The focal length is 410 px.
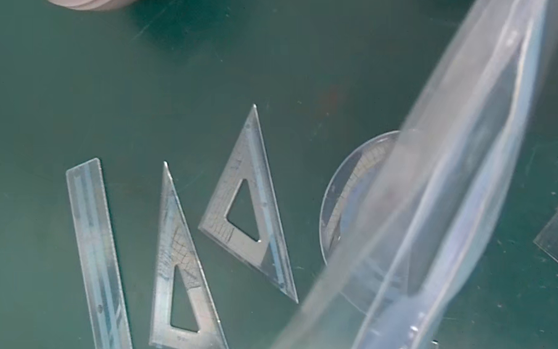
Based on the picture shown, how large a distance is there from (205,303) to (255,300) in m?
0.040

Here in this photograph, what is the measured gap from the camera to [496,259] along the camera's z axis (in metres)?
0.205

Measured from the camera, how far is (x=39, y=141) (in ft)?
1.264

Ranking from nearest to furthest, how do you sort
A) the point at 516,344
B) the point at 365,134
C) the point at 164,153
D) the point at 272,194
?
the point at 516,344
the point at 365,134
the point at 272,194
the point at 164,153

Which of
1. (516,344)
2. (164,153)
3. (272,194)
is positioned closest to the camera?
(516,344)

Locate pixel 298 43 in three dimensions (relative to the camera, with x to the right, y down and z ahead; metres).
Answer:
(0.015, -0.076, 0.280)

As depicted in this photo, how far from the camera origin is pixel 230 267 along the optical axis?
283 millimetres

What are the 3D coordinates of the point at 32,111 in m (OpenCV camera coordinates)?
(-0.201, -0.045, 0.394)

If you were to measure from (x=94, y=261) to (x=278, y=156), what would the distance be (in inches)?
6.81

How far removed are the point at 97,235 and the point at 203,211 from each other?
101mm

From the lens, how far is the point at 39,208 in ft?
1.238

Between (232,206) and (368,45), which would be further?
(232,206)

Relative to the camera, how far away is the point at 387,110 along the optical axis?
0.246m

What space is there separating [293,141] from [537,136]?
142mm

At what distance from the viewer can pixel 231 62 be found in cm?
30.3

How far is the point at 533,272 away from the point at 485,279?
2.4 centimetres

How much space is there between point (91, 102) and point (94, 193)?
0.218 feet

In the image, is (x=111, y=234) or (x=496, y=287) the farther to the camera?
(x=111, y=234)

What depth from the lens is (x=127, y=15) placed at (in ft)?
1.163

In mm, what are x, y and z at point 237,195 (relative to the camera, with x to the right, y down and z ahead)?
(-25, 15, 287)

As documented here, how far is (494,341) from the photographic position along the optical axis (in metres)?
0.199

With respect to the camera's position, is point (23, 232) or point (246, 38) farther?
point (23, 232)

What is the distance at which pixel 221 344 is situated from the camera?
27.9 centimetres
